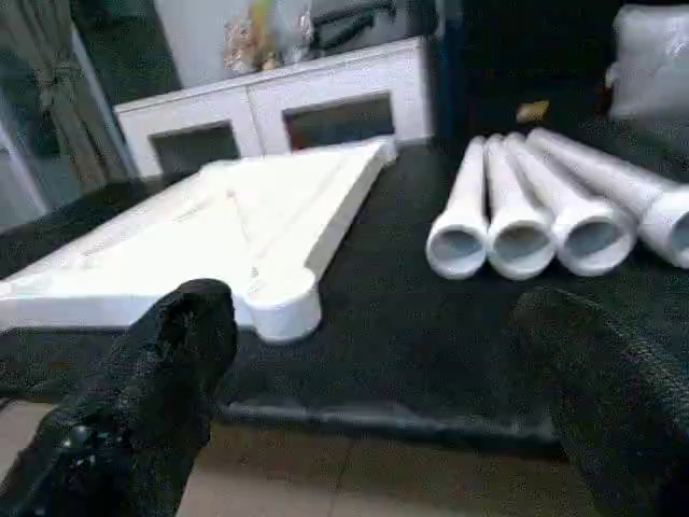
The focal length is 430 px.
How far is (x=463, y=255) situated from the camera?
0.432 m

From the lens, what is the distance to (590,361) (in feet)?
0.243

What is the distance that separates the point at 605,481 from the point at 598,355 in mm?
21

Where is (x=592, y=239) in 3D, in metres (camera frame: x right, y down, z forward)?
(0.235, -0.021, 0.396)

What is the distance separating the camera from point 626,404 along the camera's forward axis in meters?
0.066

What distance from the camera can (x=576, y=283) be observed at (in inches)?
14.24

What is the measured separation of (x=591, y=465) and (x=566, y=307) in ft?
0.094

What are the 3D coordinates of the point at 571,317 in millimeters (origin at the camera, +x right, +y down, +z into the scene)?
(44, 11, 82)

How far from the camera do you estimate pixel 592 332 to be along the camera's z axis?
2.98 inches

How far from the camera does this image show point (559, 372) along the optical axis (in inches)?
3.19

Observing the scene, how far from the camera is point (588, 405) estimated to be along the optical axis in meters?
0.074

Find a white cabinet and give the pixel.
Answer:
[290,107]

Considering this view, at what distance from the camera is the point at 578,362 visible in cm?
7.6
